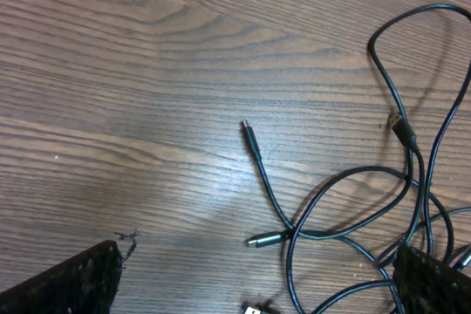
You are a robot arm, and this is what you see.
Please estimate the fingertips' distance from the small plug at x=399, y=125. Around 24.1 cm.
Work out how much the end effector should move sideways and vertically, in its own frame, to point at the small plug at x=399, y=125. Right by 13.7 cm and down by 2.3 cm.
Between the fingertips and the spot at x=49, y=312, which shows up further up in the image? The fingertips.
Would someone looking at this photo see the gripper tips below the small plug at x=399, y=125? Yes.
